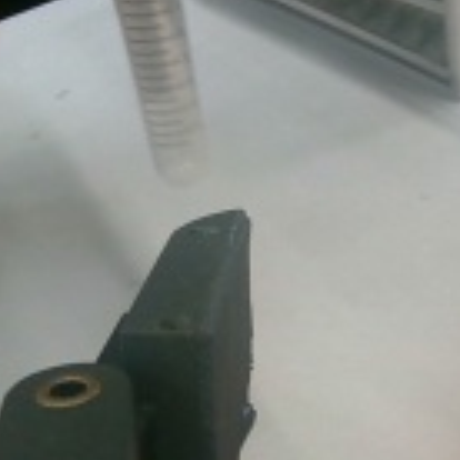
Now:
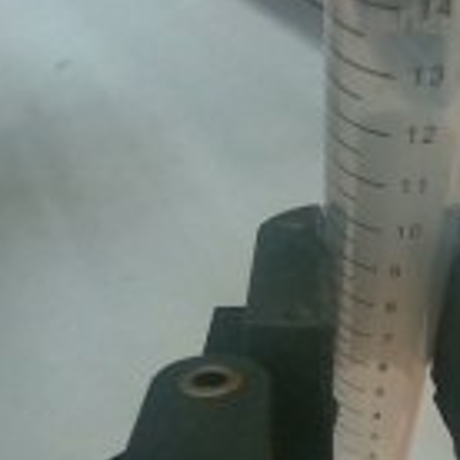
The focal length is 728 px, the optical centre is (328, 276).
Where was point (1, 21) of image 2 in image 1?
[4, 60]
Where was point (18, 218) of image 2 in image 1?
[23, 238]
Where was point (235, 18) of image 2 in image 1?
[229, 38]
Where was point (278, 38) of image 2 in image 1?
[272, 52]
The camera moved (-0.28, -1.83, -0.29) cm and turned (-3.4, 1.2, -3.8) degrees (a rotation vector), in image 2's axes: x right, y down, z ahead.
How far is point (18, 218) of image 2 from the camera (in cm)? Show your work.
Match in image 1: (23, 238)
Lens distortion: small
With the camera's turn undone = (23, 238) rotated by (3.4, -1.2, 3.8) degrees = (8, 173)
Shift in y = 173 - 218 = -45 px
Pixels from centre = 173 - 276 = -103 px
Depth = (focal length · move down - pixels from centre · move ahead) / shift = (728 · (-1.83) - (-103) · (-0.29)) / (-45) = (-1332.24 - 29.87) / (-45) = -1362.11 / (-45) = 30.3 cm
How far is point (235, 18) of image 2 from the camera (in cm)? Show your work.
Match in image 1: (229, 38)
Lens distortion: small
With the camera's turn undone = (229, 38) rotated by (3.4, -1.2, 3.8) degrees = (229, -18)
Shift in y = -18 - 18 = -36 px
Pixels from centre = -18 - 276 = -294 px
Depth = (focal length · move down - pixels from centre · move ahead) / shift = (728 · (-1.83) - (-294) · (-0.29)) / (-36) = (-1332.24 - 85.26) / (-36) = -1417.5 / (-36) = 39.4 cm
